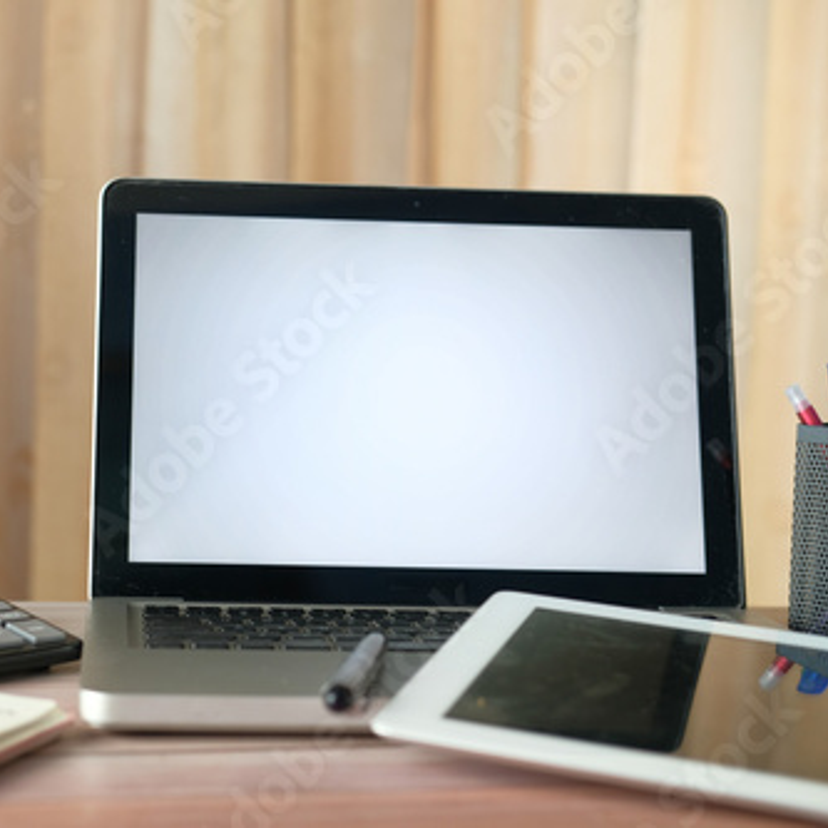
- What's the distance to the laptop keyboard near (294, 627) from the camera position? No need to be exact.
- The depth is 0.88 metres.
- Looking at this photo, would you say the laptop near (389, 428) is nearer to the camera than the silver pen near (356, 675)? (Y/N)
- N
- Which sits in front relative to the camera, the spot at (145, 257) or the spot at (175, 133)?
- The spot at (145, 257) is the nearer one.
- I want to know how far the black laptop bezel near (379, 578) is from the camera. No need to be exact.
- 0.95 metres from the camera.
